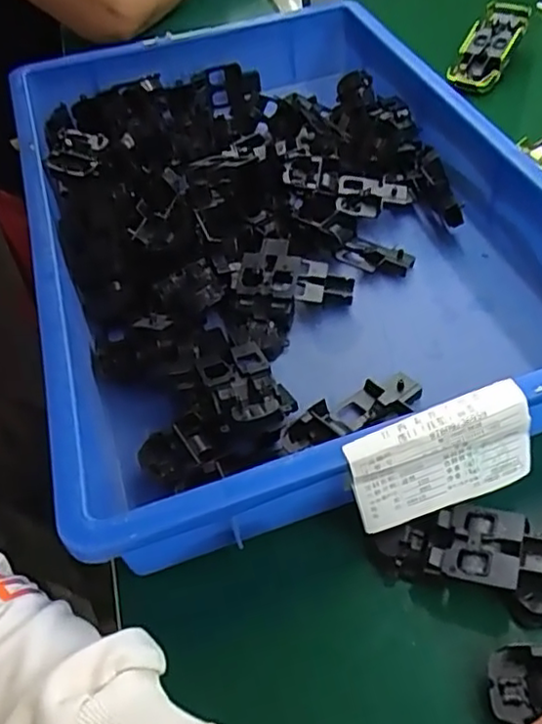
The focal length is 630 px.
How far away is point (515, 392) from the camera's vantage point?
0.325 meters

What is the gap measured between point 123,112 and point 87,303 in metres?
0.221

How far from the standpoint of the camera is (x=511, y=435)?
1.097ft

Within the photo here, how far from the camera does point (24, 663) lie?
0.275 m

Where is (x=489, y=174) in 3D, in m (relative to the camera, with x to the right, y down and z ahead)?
(0.180, -0.153, 0.512)

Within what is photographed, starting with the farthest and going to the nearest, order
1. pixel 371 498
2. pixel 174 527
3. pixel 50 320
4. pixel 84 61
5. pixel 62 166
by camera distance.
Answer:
pixel 84 61, pixel 62 166, pixel 50 320, pixel 371 498, pixel 174 527

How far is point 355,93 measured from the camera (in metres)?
0.626

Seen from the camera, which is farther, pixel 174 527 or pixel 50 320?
pixel 50 320

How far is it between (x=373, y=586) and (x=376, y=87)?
1.636 feet

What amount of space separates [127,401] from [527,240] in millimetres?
317

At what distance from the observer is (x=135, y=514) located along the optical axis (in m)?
0.305

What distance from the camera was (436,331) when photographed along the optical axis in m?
0.456

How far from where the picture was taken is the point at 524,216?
0.464m

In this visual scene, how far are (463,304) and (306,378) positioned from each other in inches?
5.44

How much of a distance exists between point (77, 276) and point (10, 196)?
29.98 inches

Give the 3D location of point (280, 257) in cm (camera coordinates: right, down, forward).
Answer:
(0.8, -7.8, 48.1)

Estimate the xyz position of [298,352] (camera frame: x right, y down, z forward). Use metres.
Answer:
(0.021, -0.007, 0.460)

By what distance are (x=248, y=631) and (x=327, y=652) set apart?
1.74 inches

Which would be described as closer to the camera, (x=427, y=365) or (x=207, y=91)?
(x=427, y=365)

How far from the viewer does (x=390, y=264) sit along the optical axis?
1.620 feet

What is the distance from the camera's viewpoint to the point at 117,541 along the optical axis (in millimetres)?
301

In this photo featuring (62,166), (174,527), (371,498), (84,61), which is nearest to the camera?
(174,527)

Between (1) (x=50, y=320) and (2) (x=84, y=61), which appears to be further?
(2) (x=84, y=61)
